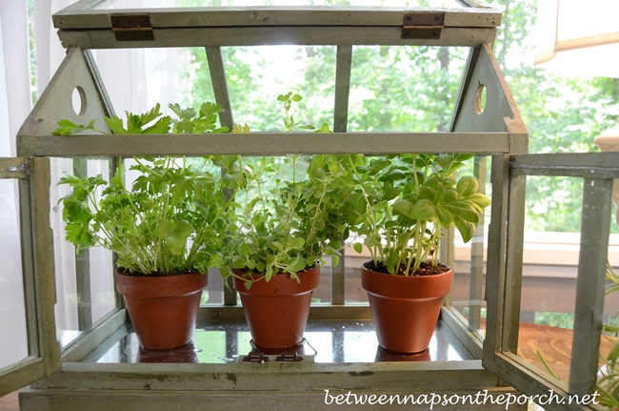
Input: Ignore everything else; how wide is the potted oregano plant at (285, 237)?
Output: Looks like 13.1 centimeters.
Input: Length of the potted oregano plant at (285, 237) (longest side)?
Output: Around 30.1 centimeters long.
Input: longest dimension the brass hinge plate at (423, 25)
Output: I'd put the brass hinge plate at (423, 25) at 4.9 centimeters.
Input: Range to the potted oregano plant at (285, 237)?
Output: It's 74.7 centimeters away.
